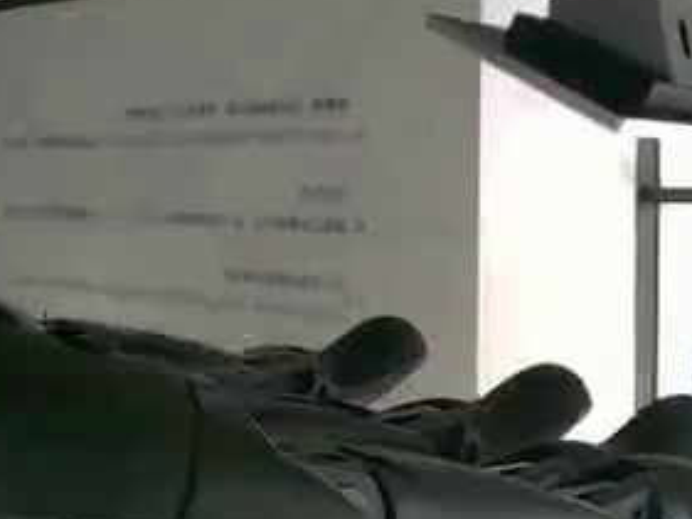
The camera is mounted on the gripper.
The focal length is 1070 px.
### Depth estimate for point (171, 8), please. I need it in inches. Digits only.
170.7

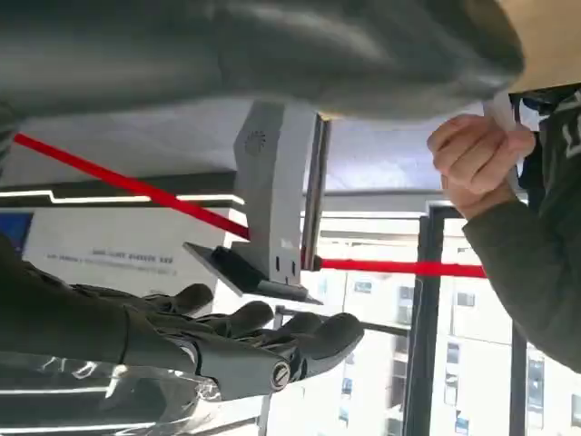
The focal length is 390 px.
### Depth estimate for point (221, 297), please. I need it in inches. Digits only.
129.8

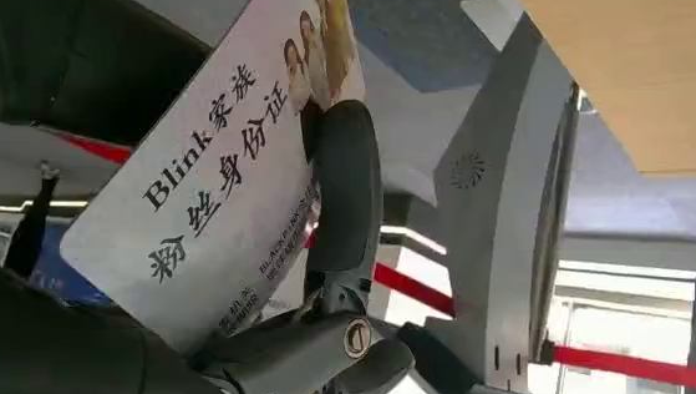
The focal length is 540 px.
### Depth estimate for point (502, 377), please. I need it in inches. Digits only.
46.0

